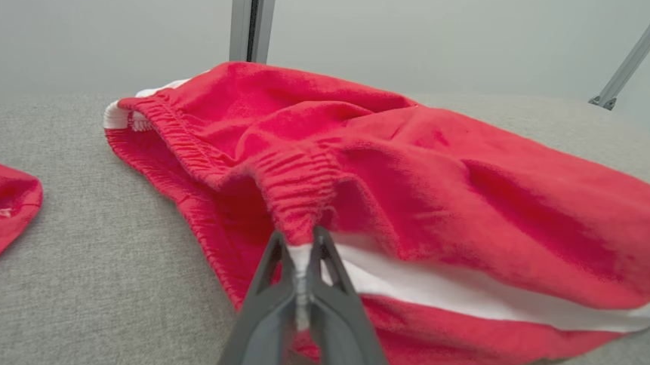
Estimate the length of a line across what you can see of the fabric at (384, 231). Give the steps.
True span ≈ 30.5 cm
Edges: (105, 129), (646, 327)
Apparent span = sqrt((646 - 105)^2 + (327 - 129)^2) = 576 px
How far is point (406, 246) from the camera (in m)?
0.14
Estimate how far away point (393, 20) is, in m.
0.66
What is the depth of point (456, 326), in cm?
13.4
